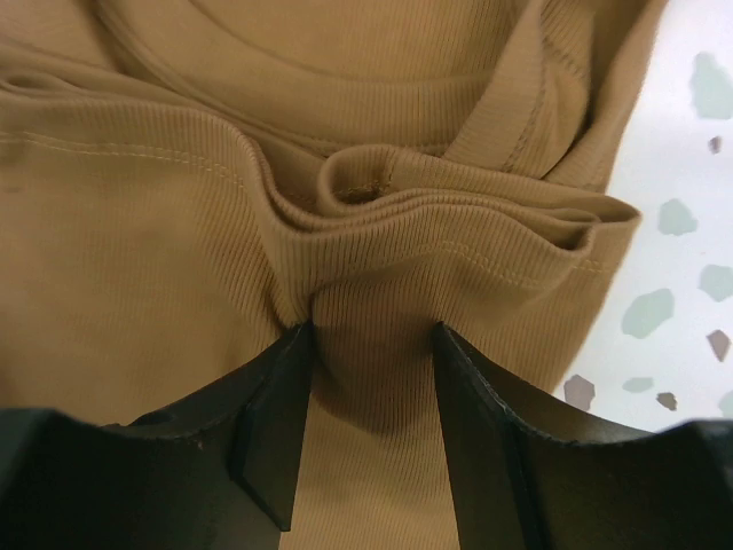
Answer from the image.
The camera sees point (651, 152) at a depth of 5.8 inches.
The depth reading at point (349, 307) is 5.3 inches.
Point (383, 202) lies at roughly 4.8 inches from the camera.
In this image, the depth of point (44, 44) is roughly 4.7 inches.
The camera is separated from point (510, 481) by 2.6 inches.
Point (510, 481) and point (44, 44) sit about 6.0 inches from each other.
